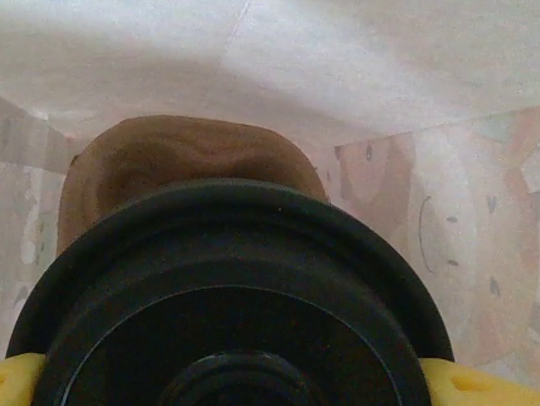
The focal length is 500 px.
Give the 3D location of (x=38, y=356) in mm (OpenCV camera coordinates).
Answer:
(-42, 28, 87)

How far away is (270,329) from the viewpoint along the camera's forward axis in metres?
0.08

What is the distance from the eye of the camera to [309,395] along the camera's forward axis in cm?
7.9

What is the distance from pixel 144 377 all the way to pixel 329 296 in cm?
3.2

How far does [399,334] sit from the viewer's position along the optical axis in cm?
7.9

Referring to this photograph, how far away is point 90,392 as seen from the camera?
0.08 metres

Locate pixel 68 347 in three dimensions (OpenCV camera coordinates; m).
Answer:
(-0.031, 0.022, 0.074)

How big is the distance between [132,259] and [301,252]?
0.091 ft

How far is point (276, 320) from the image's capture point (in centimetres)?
7.9

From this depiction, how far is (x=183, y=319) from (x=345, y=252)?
32 millimetres

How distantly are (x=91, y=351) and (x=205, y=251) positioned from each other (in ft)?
0.08

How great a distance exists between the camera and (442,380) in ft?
0.27

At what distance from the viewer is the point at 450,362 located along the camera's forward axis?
0.299 feet

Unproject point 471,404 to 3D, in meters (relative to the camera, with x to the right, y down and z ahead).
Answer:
(0.029, 0.029, 0.076)

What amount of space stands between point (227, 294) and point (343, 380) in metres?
0.02

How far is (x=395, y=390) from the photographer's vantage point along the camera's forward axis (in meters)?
0.08

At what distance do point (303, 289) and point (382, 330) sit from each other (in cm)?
1.4

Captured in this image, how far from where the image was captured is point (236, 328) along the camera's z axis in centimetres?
7.9
